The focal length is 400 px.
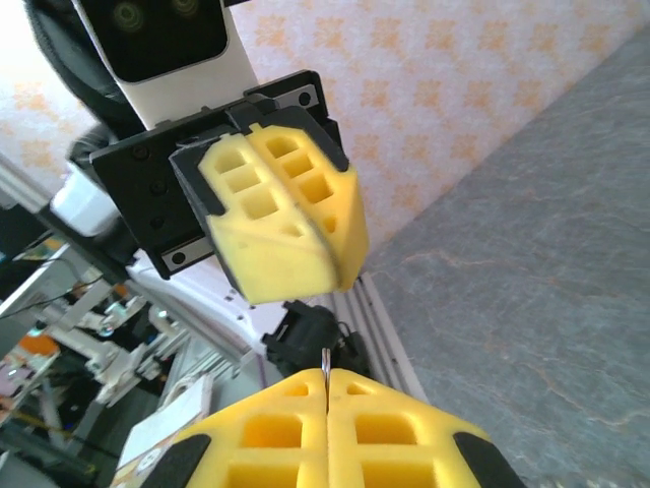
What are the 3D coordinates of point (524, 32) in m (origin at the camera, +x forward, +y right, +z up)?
(0.680, 0.338, 0.360)

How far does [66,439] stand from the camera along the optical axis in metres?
3.046

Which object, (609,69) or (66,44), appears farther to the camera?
(609,69)

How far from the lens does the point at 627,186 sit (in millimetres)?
451

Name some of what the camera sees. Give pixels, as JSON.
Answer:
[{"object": "key", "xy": [325, 357]}]

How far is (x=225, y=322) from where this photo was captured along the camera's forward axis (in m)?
0.459

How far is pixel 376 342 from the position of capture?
1.870 ft

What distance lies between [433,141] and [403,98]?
0.098 metres

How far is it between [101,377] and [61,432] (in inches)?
98.56

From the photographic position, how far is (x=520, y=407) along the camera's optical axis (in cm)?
35.9

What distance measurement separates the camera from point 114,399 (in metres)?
1.222

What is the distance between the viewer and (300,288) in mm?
117

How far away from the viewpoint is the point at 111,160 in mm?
141

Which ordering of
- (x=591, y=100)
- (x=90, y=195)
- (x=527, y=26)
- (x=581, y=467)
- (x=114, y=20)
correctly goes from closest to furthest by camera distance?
1. (x=114, y=20)
2. (x=581, y=467)
3. (x=90, y=195)
4. (x=591, y=100)
5. (x=527, y=26)

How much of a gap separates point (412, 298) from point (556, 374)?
24.3cm

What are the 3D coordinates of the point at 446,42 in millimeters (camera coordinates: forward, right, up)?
(670, 199, 337)

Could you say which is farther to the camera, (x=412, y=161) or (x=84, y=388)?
(x=84, y=388)

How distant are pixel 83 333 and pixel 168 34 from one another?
1290mm
